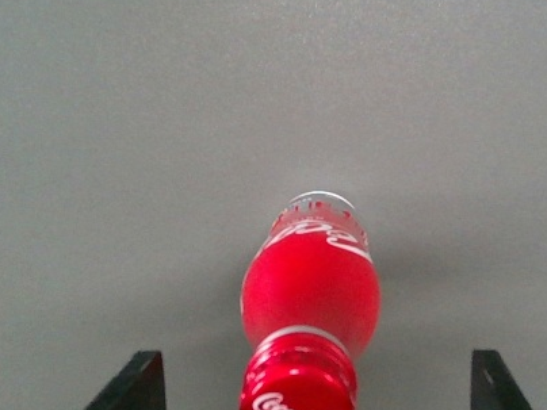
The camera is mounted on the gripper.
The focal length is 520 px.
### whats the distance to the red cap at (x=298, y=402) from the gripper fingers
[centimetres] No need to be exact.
4 cm away.

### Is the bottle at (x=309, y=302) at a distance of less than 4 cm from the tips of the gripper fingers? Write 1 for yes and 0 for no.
1

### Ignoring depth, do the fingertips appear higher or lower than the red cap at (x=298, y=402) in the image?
The fingertips are higher in the image.

